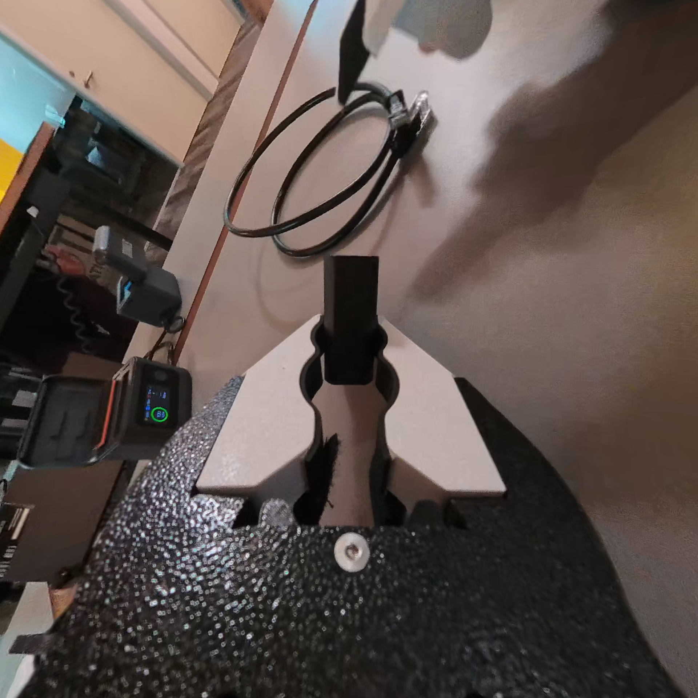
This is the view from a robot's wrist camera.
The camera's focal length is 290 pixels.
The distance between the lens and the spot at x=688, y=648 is 7.5 cm.
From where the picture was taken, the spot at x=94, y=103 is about 273.3 cm away.
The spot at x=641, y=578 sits 8.3 cm from the camera.
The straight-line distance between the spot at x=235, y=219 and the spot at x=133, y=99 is 414.5 cm.
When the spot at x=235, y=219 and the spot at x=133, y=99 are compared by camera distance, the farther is the spot at x=133, y=99.
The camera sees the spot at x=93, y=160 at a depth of 287.1 cm.
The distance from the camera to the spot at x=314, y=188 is 25.2 cm.
